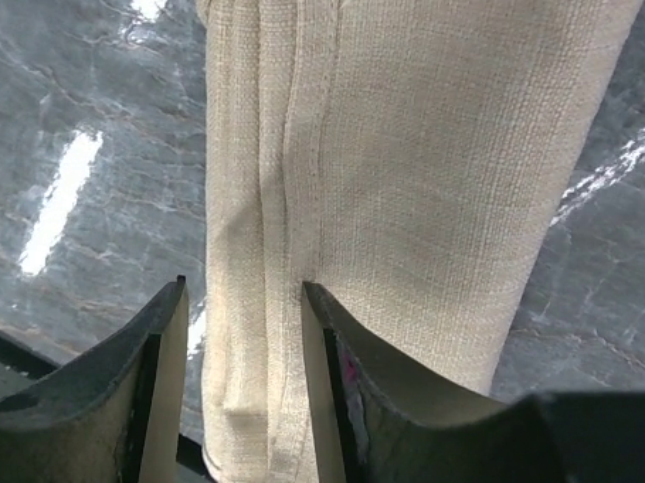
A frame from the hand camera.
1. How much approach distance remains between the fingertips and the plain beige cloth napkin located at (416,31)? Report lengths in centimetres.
2.7 centimetres
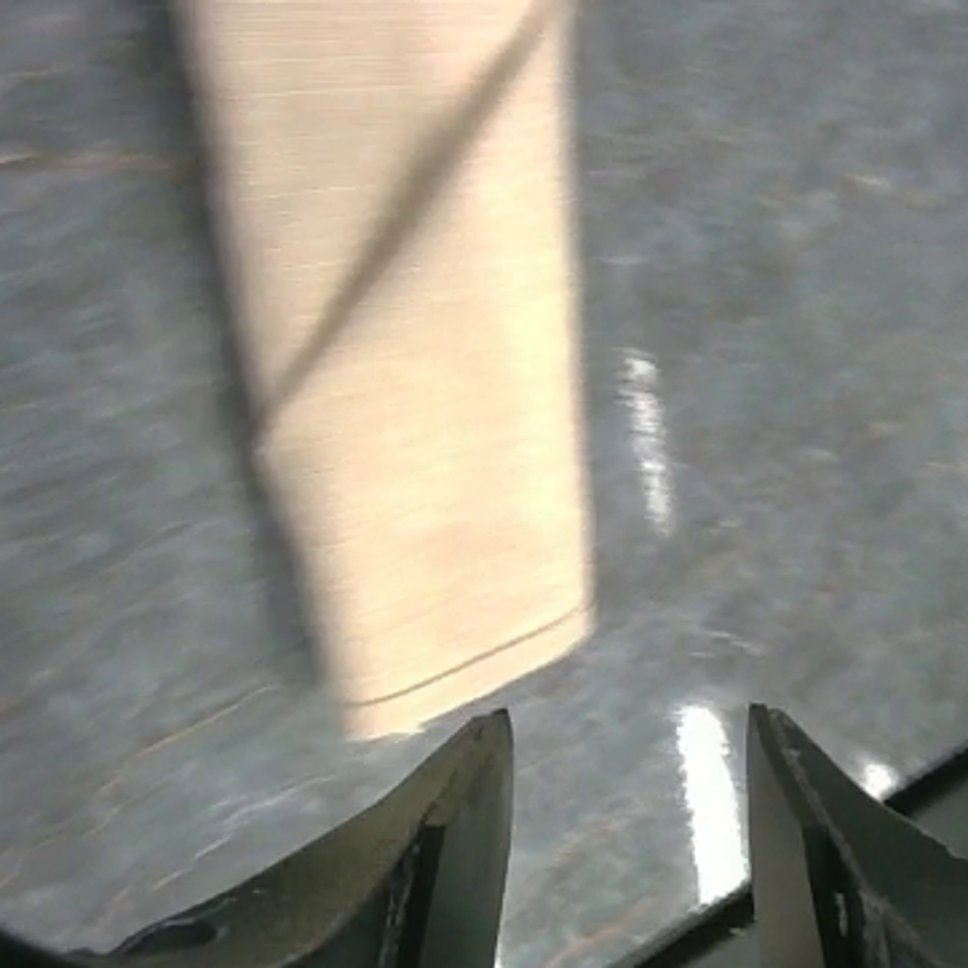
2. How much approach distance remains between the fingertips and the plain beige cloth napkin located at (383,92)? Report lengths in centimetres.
14.8 centimetres
